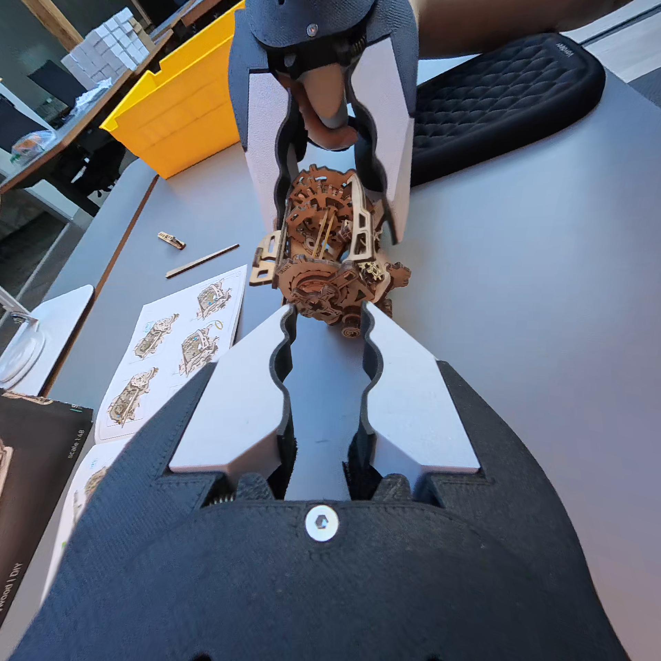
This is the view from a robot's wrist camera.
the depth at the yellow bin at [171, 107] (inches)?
about 15.7 in
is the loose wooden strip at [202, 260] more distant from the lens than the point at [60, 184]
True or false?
false
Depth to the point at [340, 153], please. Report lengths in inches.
about 12.0 in
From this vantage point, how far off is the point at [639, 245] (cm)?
about 14.5 cm
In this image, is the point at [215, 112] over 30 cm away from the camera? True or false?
true
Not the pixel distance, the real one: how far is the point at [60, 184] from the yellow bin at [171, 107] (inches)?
about 89.1 in
